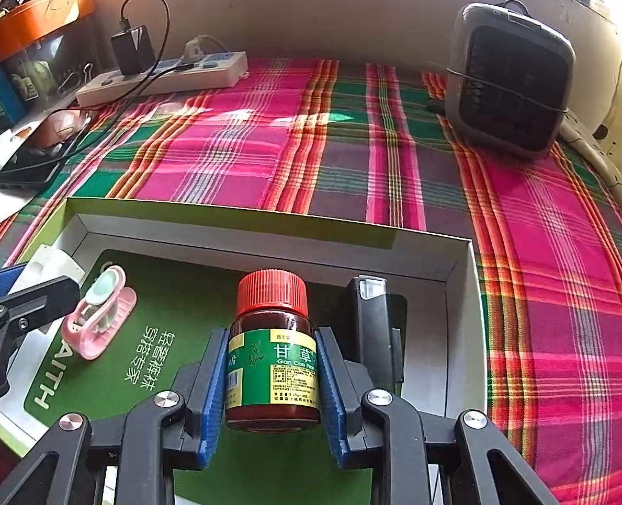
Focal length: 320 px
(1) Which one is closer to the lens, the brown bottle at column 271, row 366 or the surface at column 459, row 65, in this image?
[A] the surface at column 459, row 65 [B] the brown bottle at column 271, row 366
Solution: [B]
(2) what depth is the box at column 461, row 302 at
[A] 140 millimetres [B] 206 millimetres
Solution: [A]
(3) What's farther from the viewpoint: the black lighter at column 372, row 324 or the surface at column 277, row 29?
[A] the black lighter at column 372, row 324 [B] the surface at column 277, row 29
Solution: [B]
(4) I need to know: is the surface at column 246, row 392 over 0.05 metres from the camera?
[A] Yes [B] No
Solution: [A]
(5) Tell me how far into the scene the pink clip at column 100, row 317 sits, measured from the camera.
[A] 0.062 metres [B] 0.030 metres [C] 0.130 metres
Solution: [C]
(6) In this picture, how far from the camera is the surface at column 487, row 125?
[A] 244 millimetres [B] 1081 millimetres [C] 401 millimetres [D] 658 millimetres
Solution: [A]
